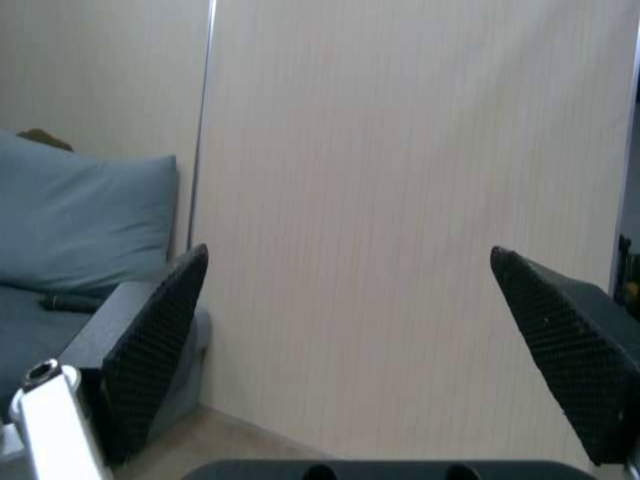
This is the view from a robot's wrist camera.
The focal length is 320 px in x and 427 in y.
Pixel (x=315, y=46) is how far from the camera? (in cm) 104.1
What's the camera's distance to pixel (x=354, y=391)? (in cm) 101.2
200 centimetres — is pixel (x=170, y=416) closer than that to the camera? Yes.
